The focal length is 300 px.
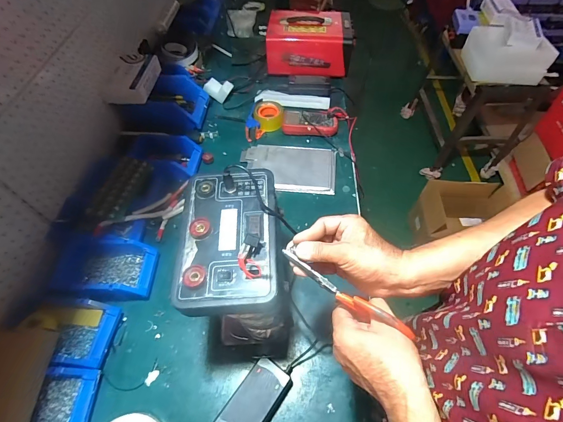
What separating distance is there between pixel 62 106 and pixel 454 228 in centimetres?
154.9

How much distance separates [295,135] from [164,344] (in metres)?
0.67

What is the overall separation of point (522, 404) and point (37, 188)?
0.84 metres

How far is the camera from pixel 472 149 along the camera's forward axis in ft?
6.31

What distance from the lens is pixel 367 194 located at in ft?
5.58

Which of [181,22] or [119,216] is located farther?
[181,22]

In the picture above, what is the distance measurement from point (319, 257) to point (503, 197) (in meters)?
1.62

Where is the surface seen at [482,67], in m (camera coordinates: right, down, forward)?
(0.930, -0.664, 1.360)

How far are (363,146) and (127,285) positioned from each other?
166.5 cm

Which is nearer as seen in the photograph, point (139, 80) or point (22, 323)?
point (22, 323)

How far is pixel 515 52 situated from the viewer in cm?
129.0

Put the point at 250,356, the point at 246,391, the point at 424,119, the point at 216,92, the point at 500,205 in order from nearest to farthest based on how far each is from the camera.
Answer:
the point at 246,391, the point at 250,356, the point at 216,92, the point at 500,205, the point at 424,119

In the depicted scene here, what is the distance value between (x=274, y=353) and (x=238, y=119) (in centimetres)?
72.3

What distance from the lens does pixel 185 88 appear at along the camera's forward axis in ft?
3.30

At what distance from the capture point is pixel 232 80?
3.664 feet

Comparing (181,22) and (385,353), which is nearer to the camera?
(385,353)

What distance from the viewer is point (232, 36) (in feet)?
4.24

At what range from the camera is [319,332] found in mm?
657

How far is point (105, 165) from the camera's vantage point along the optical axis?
75.3cm

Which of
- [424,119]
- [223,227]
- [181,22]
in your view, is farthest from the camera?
[424,119]

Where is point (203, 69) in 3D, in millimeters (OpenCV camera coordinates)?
(-291, -529, 1129)

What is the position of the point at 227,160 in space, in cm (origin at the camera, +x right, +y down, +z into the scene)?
(-16.0, -15.4, 92.0)

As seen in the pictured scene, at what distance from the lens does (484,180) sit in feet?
6.04
